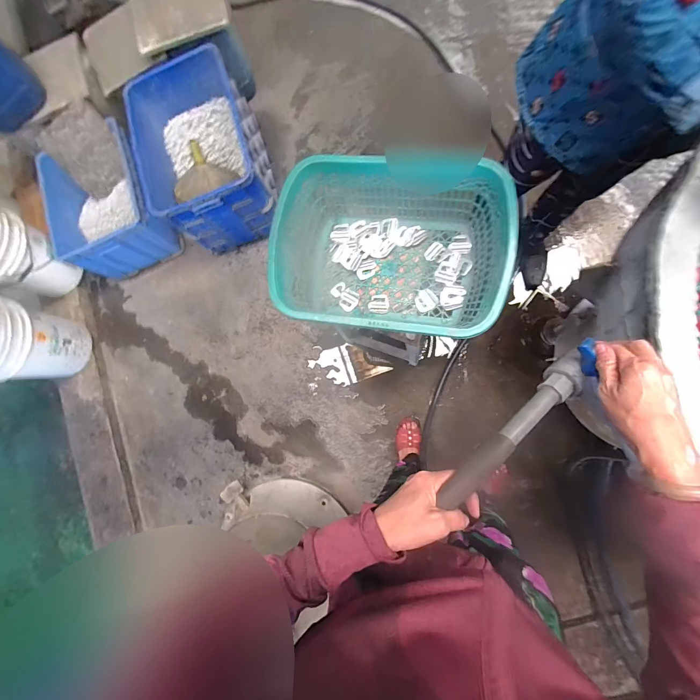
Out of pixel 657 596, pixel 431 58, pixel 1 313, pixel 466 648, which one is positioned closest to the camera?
pixel 466 648

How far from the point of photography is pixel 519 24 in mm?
1420

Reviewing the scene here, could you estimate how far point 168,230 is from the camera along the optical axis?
143.2cm

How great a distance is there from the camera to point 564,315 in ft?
3.920

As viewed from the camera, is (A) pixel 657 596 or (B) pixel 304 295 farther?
(B) pixel 304 295

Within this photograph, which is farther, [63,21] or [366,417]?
[63,21]

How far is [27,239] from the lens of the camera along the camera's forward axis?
4.309 feet

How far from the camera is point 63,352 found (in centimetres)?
140.5

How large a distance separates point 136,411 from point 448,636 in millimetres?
1704

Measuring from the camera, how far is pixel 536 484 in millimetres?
1224

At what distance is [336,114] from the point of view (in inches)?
60.67

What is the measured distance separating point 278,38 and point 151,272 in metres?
1.360

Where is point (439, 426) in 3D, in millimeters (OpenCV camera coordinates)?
(363, 310, 1299)

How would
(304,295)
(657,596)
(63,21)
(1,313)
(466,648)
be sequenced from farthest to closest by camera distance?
1. (63,21)
2. (1,313)
3. (304,295)
4. (657,596)
5. (466,648)

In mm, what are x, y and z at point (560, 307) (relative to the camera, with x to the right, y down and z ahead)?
(829, -168, 1262)

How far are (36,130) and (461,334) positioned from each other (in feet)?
6.653

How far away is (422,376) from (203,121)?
147.9cm

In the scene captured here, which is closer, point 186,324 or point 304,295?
point 304,295

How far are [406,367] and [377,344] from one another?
216mm

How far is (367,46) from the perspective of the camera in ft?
5.251

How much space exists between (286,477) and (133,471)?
0.744 m

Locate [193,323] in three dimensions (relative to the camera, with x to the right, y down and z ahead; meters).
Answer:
(-0.753, -0.128, 1.540)

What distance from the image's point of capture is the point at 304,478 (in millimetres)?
1376
